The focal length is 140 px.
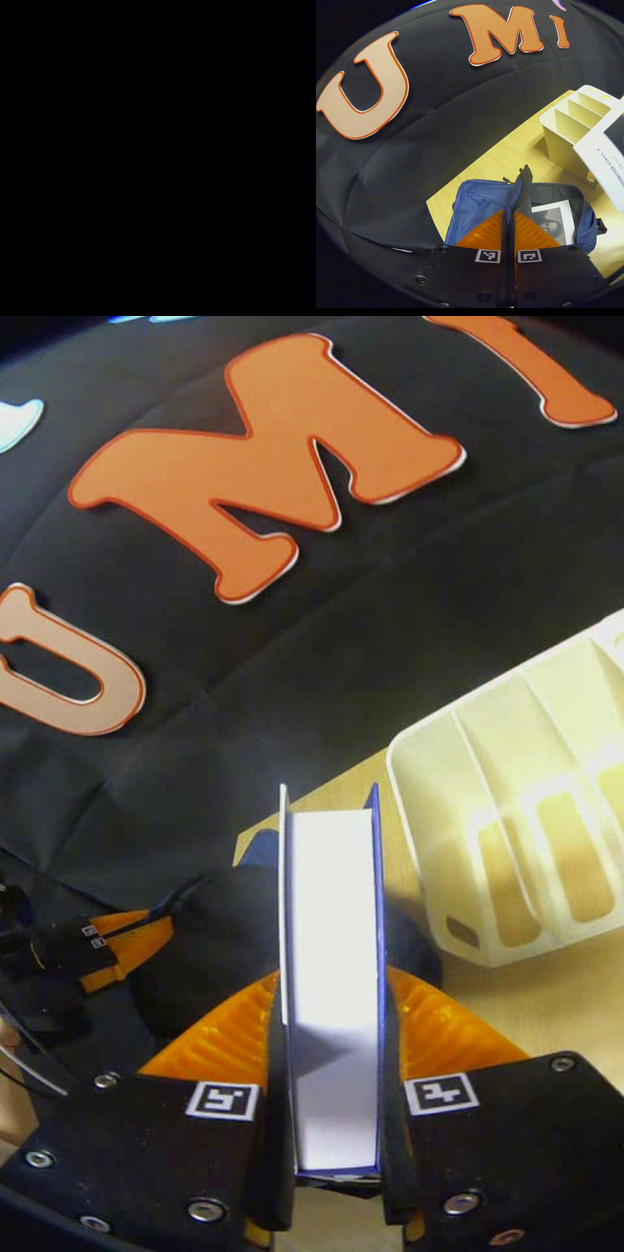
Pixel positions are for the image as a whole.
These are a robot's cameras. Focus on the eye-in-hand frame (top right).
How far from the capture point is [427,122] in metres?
0.394

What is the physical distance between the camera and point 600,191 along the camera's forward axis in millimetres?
248

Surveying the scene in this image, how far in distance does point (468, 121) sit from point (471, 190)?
0.257 metres

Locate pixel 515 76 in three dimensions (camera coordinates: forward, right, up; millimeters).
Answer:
(419, 151, 337)

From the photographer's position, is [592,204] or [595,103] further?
[595,103]

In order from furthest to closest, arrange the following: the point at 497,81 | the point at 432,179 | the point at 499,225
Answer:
the point at 432,179 > the point at 497,81 > the point at 499,225

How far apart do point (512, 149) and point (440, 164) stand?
0.290m

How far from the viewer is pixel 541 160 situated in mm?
436

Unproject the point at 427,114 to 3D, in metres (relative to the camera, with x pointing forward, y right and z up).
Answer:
(0.377, -0.131, 0.128)

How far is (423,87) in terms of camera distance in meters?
0.318

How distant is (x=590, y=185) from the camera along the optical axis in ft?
0.920

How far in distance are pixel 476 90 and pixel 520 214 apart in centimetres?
41.0

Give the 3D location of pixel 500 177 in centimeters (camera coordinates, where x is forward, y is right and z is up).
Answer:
(47.9, 10.7, -9.8)

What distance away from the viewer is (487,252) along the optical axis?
0.201 feet

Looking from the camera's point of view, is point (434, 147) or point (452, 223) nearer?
point (452, 223)

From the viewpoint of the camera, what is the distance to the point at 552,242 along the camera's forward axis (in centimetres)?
6.2

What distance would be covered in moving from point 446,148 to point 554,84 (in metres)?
0.646

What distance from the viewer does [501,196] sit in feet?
1.129

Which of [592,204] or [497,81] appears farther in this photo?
[497,81]

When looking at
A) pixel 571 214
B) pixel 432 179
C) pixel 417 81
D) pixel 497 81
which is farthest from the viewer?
pixel 432 179

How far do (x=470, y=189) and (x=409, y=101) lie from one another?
0.327 m

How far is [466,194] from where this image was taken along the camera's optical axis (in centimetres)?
37.9

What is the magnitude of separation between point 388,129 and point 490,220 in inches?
14.78
